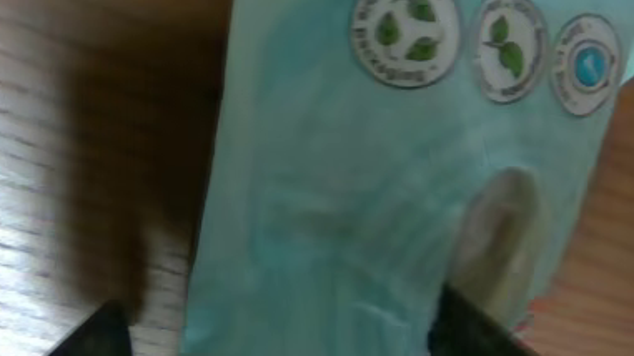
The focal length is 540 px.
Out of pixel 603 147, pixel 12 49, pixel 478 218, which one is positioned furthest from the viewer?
pixel 603 147

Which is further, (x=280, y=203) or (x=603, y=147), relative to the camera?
(x=603, y=147)

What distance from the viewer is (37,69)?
0.08m

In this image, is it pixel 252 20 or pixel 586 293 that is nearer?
pixel 252 20

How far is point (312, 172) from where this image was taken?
8.9 centimetres

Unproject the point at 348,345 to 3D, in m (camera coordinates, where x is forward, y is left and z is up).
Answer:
(0.098, -0.005, -0.029)

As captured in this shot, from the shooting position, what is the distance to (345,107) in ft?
0.28

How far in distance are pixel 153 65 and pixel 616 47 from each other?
0.267ft

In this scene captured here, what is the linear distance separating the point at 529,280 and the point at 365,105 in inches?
2.20

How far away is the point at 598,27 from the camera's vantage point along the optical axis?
0.10 metres

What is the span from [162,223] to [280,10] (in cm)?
4.3

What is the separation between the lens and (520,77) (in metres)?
0.09

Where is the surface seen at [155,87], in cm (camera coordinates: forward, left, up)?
(8.8, 2.7, 1.5)

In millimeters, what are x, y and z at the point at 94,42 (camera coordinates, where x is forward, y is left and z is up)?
(83, 36, 22)

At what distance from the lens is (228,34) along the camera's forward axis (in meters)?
0.09

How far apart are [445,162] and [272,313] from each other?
0.04m

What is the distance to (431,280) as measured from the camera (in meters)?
0.10

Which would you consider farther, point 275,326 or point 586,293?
point 586,293

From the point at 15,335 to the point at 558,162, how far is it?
104 millimetres

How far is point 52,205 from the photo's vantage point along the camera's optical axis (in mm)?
89

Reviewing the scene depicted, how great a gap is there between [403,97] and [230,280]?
4.2 centimetres

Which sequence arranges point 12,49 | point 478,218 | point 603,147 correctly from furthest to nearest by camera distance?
point 603,147 → point 478,218 → point 12,49

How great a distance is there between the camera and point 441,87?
0.287 feet
